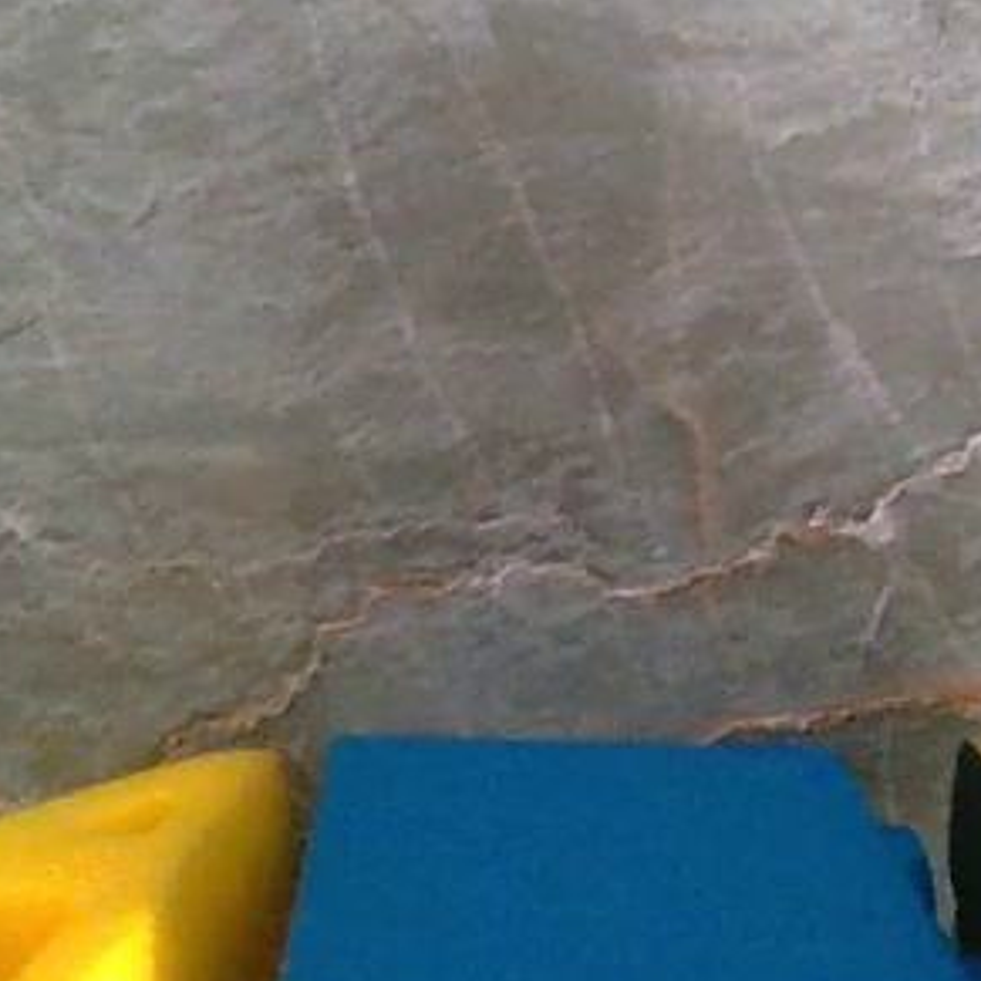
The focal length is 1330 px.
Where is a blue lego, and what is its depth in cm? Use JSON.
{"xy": [541, 932], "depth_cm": 7.6}
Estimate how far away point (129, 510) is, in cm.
9.5
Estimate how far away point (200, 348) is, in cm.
9.4
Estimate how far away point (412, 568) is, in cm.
9.7
